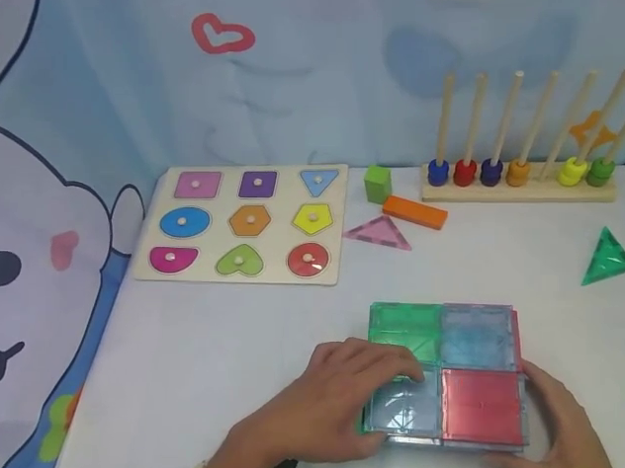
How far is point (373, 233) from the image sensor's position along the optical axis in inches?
26.37

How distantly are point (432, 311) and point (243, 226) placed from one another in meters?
0.327

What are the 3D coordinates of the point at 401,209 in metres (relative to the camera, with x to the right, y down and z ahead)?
(0.128, -0.039, 0.674)

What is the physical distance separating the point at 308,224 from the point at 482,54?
331 mm

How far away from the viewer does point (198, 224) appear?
73.1cm

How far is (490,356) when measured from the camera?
1.545 ft

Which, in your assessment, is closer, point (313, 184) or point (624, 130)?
point (624, 130)

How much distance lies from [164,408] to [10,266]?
9.73 inches

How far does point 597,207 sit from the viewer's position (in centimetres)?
62.0

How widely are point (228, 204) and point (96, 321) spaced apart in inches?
10.10

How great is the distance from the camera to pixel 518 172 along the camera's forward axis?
634 mm

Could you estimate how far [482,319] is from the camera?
0.494m

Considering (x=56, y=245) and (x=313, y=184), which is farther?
(x=313, y=184)

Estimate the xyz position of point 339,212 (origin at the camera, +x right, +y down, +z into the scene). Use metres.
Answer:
(0.041, -0.035, 0.692)

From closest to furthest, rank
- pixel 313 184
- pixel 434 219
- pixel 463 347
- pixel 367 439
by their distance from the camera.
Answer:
pixel 367 439, pixel 463 347, pixel 434 219, pixel 313 184

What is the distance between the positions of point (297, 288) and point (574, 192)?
41.1cm

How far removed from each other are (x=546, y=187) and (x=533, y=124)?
4.82 inches

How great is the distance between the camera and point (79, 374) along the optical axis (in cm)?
61.6

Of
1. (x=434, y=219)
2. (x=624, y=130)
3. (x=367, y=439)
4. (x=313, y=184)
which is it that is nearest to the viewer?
(x=367, y=439)

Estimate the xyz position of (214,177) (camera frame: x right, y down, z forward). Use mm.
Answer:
(-156, -100, 777)

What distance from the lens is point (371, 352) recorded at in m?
0.437

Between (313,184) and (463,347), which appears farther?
(313,184)

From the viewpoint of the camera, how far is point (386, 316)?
52.1 cm
